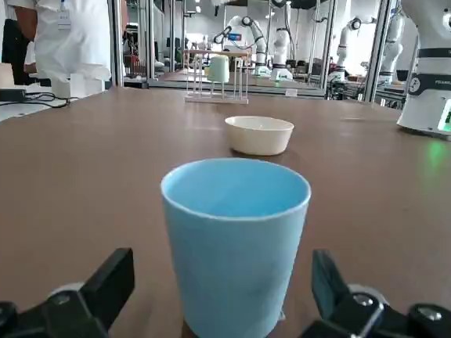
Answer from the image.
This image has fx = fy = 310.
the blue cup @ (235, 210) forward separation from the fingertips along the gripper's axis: 4.1 cm
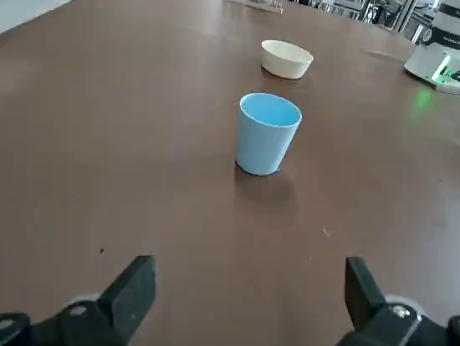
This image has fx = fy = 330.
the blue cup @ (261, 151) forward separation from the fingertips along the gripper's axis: 23.5 cm
